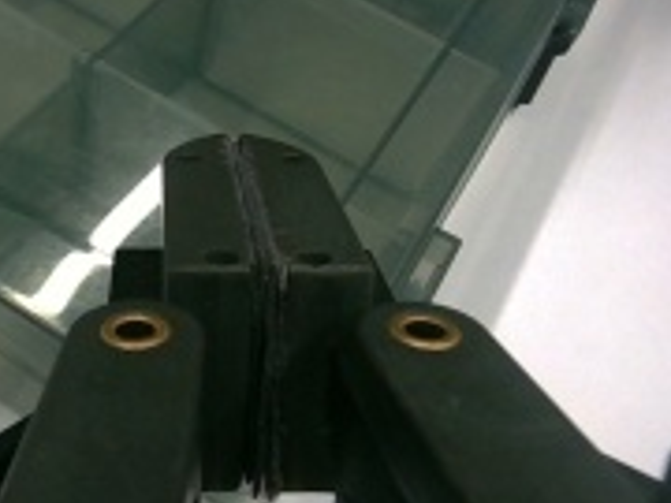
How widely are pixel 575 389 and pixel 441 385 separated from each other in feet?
0.399

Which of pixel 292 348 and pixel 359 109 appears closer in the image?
pixel 292 348

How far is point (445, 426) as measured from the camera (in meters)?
0.067

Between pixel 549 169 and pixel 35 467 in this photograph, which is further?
pixel 549 169

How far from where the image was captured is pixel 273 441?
0.088 meters

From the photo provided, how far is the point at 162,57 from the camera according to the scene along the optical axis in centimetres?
17.2

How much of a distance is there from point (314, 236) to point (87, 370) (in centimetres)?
3.2

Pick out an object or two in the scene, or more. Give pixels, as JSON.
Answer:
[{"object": "box", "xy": [136, 1]}]

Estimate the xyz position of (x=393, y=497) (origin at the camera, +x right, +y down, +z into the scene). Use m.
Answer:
(0.005, 0.022, 0.076)

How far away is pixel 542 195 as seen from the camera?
215 mm

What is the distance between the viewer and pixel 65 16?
0.196 meters

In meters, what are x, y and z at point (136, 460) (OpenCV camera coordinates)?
(-0.015, 0.016, 0.060)

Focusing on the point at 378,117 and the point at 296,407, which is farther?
the point at 378,117

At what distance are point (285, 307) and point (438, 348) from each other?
0.053 feet

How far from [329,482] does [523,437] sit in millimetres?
30

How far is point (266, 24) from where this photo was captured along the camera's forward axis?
0.178 metres

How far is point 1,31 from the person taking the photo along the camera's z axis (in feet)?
0.454

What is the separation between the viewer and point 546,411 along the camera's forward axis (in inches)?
2.77
